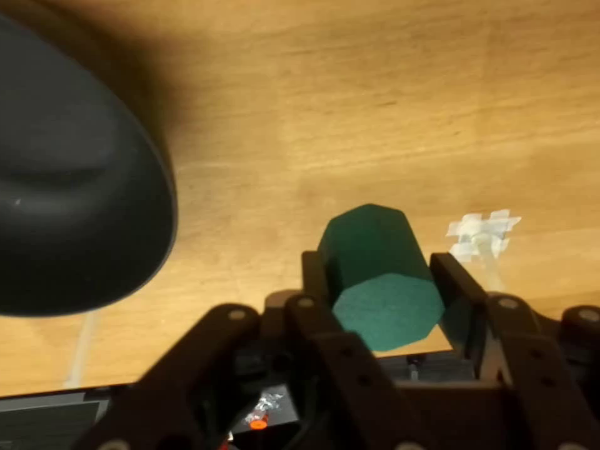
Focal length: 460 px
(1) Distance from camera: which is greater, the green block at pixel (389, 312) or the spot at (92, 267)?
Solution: the spot at (92, 267)
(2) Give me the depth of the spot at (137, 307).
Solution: 359 mm
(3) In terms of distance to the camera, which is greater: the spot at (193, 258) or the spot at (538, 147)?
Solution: the spot at (193, 258)
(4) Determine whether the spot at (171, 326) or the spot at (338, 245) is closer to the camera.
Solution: the spot at (338, 245)
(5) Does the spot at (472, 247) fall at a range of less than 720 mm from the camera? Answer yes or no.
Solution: yes
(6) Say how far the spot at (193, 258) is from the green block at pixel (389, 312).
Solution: 208 mm
